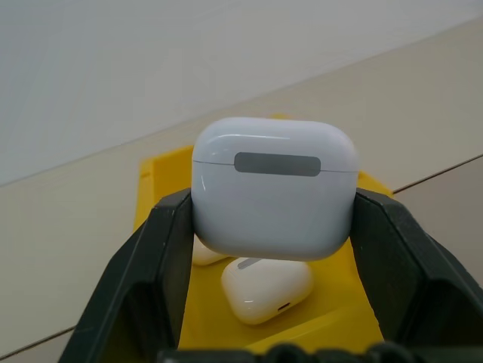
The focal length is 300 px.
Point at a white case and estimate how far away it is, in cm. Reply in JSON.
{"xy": [273, 185], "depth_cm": 8.5}
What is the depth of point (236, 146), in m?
0.084
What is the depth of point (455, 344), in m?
0.058
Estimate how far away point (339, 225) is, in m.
0.086
